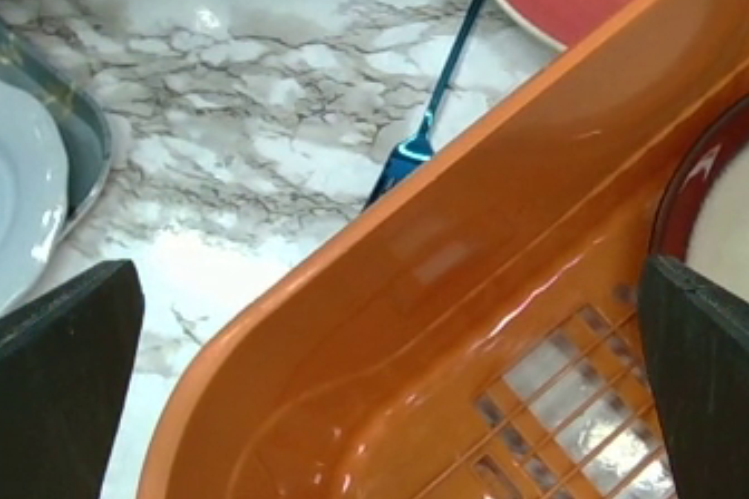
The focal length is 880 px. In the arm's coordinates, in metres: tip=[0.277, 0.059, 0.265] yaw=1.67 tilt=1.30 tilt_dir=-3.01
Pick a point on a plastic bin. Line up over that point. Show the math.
Plastic bin: pixel (406, 493)
Where the gripper would land: (473, 442)
Gap right in the picture ≈ -0.027 m
Gap up in the picture ≈ -0.018 m
Picture right, in the arm's axes = (cos(yaw), sin(yaw)) = (cos(1.67), sin(1.67)) = (-0.099, 0.995)
Picture up, in the arm's axes = (-sin(yaw), cos(yaw)) = (-0.995, -0.099)
Move = gap right × picture right + gap up × picture up = -0.027 × (-0.099, 0.995) + (-0.018) × (-0.995, -0.099) = (0.021, -0.025) m
Goal = tip + move = (0.277, 0.059) + (0.021, -0.025) = (0.298, 0.034) m
Length of the move = √(0.021² + (-0.025)²) = 0.033 m
Lined up already (within 0.02 m)? 0.033 ≥ 0.02, so no
